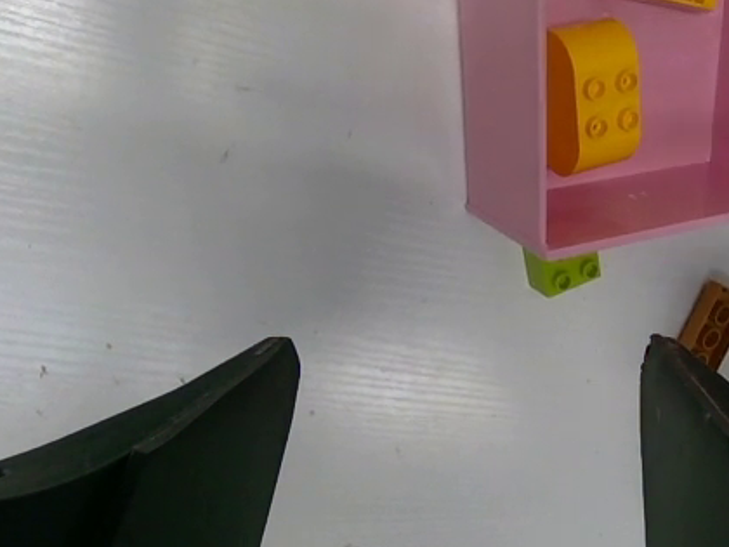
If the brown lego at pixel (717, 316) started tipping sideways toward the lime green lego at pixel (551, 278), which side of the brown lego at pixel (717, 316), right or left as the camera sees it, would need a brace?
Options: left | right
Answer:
left
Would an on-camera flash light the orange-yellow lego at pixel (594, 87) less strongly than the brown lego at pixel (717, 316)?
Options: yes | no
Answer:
no
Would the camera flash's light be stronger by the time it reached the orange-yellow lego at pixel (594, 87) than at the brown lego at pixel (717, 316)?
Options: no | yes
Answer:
yes
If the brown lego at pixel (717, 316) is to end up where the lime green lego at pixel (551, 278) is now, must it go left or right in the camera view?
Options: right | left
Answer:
left
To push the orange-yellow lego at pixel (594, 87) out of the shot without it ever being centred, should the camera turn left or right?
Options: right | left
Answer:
left
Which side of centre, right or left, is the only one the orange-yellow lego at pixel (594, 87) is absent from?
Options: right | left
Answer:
left
